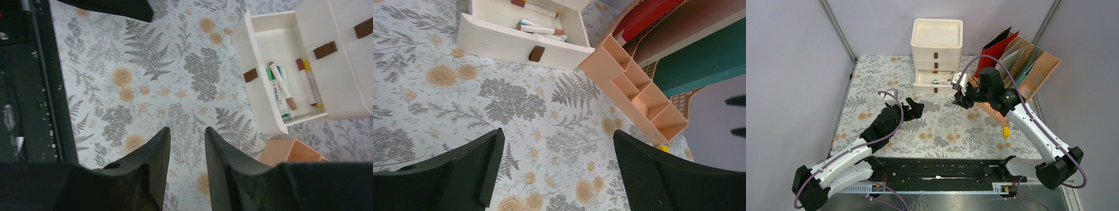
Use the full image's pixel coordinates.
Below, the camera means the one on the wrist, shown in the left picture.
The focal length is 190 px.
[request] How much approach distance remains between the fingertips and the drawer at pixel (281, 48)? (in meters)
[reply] 0.339 meters
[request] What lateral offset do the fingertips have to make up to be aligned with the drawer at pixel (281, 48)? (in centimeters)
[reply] Right 23.6 centimeters
